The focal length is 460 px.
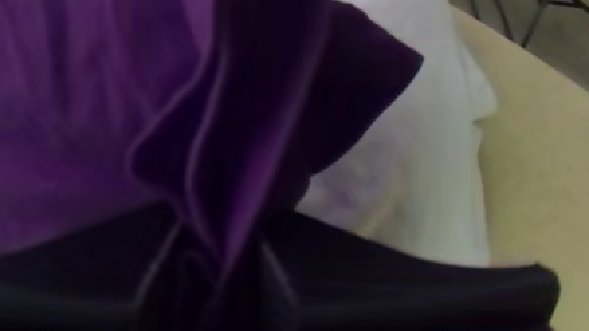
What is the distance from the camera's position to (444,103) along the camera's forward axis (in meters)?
0.225

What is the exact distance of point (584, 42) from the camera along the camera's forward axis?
3.663 ft

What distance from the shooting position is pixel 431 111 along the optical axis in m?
0.224

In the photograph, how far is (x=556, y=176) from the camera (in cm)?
22.3

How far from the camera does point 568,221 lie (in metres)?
0.218

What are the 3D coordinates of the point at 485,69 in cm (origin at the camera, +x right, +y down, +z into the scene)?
(10.8, -4.9, 23.9)

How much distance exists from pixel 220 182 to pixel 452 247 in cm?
17.0

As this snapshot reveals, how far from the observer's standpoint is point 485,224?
0.225m

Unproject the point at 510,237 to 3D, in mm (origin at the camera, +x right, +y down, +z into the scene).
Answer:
(114, 41, 222)

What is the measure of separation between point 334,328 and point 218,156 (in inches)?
1.88

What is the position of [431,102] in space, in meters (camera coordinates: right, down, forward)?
(0.069, -0.029, 0.224)

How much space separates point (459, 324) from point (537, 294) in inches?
0.42

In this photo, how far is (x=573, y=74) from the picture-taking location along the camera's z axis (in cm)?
110.6

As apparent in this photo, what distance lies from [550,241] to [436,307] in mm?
216

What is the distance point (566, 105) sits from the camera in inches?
9.00

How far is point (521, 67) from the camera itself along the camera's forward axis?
236 mm
